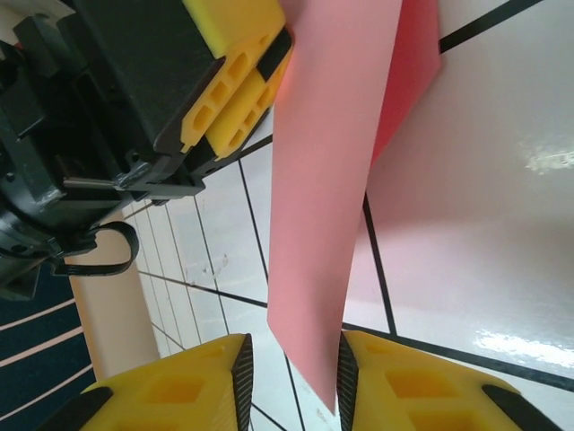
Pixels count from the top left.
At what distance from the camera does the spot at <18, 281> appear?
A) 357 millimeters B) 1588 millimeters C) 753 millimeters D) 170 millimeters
D
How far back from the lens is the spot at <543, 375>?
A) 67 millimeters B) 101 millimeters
B
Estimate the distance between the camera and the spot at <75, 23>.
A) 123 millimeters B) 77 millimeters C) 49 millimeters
A
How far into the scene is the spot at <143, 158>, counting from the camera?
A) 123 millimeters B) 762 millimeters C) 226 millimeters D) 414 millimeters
A
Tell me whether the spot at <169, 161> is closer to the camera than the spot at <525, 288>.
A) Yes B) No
B
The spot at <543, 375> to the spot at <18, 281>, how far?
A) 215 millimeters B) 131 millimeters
A
